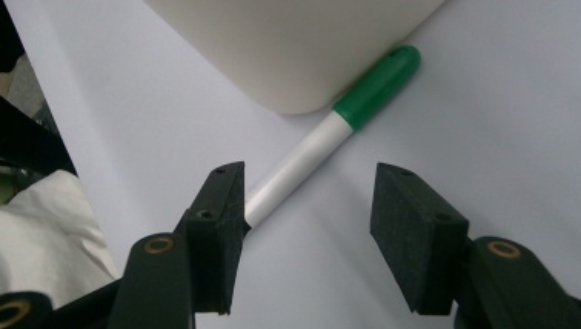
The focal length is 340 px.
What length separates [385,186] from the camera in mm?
99

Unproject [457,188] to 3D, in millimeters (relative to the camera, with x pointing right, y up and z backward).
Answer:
(72, -10, -147)

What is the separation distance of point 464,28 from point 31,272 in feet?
1.146

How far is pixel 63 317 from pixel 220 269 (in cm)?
3.0

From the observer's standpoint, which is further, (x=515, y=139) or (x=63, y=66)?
(x=63, y=66)

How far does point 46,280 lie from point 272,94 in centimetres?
25.1

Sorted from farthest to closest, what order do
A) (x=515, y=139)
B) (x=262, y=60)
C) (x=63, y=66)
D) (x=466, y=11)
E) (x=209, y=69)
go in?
(x=63, y=66)
(x=209, y=69)
(x=466, y=11)
(x=515, y=139)
(x=262, y=60)

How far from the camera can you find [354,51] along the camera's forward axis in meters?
0.140

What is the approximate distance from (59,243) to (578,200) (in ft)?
1.165

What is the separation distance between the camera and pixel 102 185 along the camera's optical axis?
0.705 ft

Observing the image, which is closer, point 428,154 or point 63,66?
point 428,154

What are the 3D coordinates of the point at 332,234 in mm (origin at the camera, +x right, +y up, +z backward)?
(20, -33, -159)

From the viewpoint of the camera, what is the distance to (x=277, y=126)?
184 mm

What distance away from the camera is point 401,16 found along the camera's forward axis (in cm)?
14.3

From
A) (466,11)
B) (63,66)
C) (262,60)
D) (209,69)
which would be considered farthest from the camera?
(63,66)

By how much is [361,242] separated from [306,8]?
102 millimetres

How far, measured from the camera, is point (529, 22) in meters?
0.155

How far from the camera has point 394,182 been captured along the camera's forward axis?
0.301 ft

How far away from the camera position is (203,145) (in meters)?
0.196

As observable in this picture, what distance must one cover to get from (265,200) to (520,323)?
12.0 cm

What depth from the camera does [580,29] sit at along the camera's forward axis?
5.81 inches

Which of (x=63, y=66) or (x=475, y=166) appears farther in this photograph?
(x=63, y=66)

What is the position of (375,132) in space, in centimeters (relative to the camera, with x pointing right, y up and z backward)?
(4.1, 1.5, -16.4)
